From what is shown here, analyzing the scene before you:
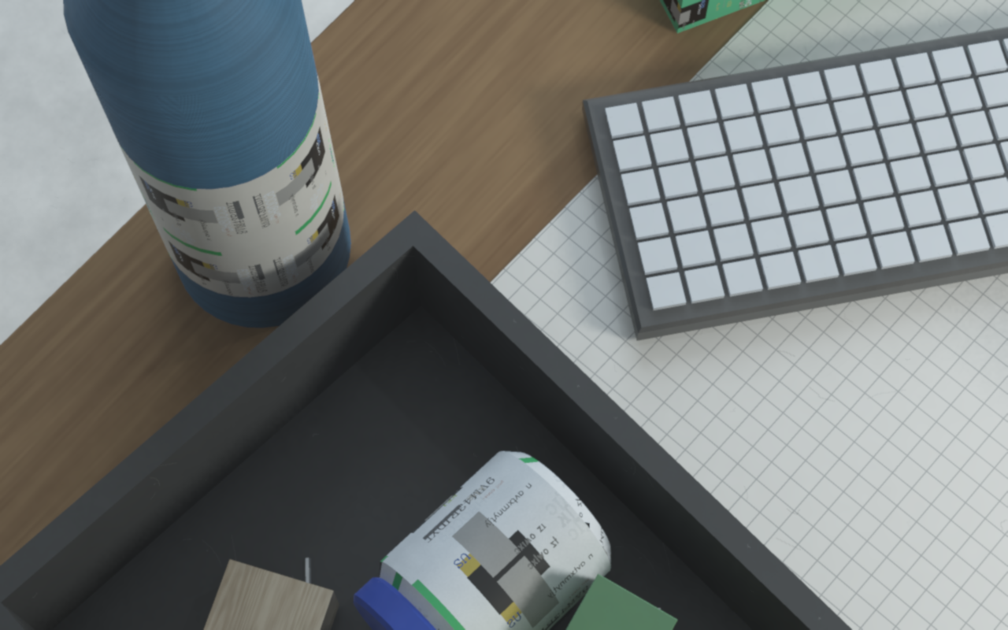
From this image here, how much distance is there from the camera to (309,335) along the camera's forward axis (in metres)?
0.767

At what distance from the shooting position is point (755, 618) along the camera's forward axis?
77.1cm

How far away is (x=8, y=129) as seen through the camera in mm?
1853

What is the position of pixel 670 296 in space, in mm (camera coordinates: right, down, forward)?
(80, -9, 835)

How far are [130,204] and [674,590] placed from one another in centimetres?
115.2

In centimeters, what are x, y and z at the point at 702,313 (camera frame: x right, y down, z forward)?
(9.6, -0.1, 83.5)

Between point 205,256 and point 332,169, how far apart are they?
0.069 metres

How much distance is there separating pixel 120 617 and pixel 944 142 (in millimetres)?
461

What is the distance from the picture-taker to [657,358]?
2.761 ft

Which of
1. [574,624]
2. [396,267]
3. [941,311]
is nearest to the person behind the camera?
[574,624]

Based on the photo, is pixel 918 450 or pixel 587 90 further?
pixel 587 90

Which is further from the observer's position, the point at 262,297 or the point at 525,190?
the point at 525,190

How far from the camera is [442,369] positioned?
32.95 inches

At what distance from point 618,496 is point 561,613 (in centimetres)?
7.9

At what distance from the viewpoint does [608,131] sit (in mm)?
872

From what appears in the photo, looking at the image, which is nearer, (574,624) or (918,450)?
(574,624)

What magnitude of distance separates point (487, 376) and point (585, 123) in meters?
0.146

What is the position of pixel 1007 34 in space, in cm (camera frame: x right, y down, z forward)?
(26.0, -14.5, 89.2)

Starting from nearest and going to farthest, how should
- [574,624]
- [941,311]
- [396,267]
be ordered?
[574,624] → [396,267] → [941,311]

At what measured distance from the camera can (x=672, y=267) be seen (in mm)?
841

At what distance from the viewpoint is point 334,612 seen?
78.4cm

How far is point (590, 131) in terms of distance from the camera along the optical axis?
34.43 inches

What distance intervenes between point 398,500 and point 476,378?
7.1 cm
